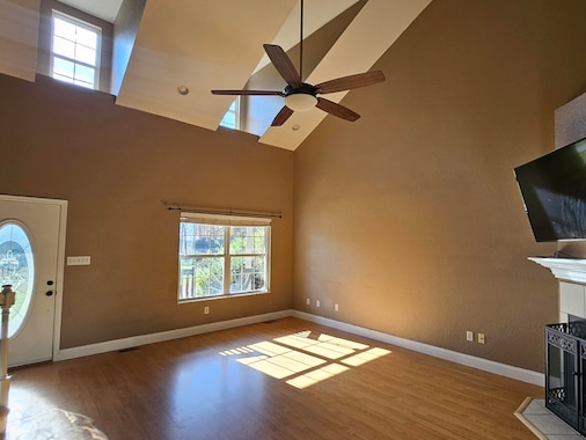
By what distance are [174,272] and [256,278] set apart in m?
1.57

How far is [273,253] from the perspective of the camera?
6366 mm

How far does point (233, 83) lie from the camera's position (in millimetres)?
4866

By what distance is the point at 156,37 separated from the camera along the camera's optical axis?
4.11 meters

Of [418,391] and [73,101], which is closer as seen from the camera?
[418,391]

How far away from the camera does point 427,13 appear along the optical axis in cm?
429

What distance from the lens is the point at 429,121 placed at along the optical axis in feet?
14.2

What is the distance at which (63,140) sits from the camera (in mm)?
4442

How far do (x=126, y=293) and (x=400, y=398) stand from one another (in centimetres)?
388

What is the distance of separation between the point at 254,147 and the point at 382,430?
494 cm

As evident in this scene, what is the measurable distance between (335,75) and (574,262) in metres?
4.06

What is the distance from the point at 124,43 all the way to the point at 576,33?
5291 millimetres

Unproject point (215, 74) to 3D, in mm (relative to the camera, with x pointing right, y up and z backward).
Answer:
(-1057, 2040, -4714)

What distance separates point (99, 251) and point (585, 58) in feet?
19.9

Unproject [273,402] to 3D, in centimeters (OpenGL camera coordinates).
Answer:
(-17, -175, -309)

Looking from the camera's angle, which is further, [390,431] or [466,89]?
[466,89]

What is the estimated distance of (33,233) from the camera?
13.9 feet

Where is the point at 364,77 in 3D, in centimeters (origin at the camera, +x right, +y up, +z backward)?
(62, 121, -273)

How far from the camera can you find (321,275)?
594 centimetres

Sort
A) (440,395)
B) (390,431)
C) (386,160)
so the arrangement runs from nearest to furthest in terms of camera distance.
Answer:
(390,431) < (440,395) < (386,160)

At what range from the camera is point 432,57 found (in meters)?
4.27

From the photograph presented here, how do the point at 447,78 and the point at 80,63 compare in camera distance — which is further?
the point at 80,63

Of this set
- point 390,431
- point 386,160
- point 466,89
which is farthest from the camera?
point 386,160
